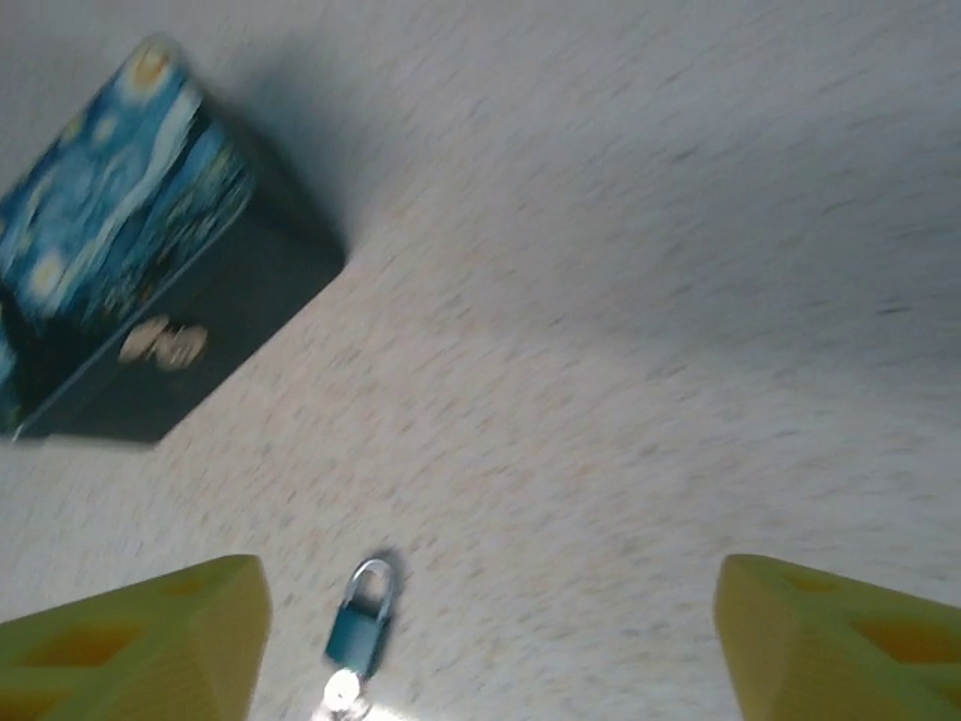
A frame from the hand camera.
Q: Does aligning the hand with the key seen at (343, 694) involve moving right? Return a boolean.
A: False
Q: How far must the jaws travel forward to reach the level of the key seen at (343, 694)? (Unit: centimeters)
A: 9.9 cm along the approach axis.
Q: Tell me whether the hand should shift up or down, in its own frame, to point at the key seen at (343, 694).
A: Move down.
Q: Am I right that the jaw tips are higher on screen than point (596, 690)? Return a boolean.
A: True.
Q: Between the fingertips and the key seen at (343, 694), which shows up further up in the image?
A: In the image, the fingertips appear further up.
